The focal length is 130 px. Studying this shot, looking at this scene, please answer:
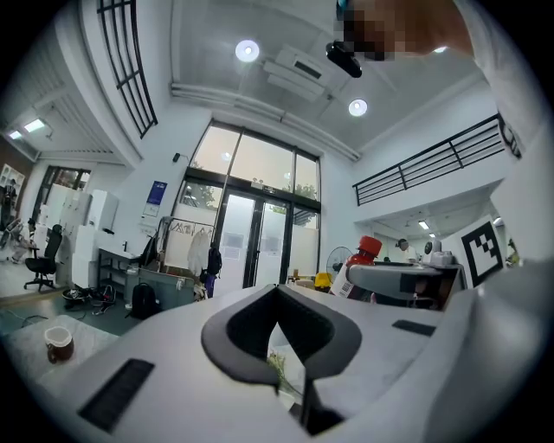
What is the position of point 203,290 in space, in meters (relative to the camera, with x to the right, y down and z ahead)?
(-1.190, 1.134, 1.857)

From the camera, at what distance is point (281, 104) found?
3.49 metres

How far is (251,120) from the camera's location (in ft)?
10.13

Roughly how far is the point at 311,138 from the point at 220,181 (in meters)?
3.19

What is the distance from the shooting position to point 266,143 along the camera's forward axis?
3.52m

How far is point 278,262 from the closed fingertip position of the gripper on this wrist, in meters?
2.94

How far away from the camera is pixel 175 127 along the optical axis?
224.3 cm

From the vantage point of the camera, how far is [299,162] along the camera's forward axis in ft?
12.66

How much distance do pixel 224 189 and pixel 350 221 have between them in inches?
143.95

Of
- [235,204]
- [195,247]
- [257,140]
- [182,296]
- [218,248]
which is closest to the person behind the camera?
[182,296]

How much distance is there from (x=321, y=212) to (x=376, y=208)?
169.1 centimetres

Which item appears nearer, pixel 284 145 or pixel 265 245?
pixel 265 245

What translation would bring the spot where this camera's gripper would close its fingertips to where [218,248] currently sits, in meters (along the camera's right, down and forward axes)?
(-1.170, 0.495, 2.385)

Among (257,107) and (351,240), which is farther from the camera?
(351,240)

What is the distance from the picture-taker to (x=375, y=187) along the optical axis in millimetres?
3465

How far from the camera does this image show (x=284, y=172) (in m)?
3.52

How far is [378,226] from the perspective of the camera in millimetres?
4507

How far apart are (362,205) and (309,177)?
1946 mm

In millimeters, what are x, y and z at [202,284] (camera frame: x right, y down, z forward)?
(-1259, 1081, 1963)

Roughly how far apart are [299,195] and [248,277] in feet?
8.11

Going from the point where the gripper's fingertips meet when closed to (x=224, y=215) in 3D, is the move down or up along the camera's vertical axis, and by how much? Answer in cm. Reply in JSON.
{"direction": "up", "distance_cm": 17.6}

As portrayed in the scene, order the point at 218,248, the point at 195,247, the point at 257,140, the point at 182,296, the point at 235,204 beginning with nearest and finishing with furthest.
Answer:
1. the point at 182,296
2. the point at 195,247
3. the point at 218,248
4. the point at 235,204
5. the point at 257,140

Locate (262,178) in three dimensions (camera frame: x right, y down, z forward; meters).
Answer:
(-0.339, -1.090, 3.208)

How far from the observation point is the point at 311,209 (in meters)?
3.62

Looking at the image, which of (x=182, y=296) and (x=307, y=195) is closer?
(x=182, y=296)

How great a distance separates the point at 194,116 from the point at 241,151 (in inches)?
63.77

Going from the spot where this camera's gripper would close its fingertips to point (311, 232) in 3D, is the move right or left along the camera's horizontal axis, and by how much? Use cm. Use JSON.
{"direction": "right", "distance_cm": 94.0}
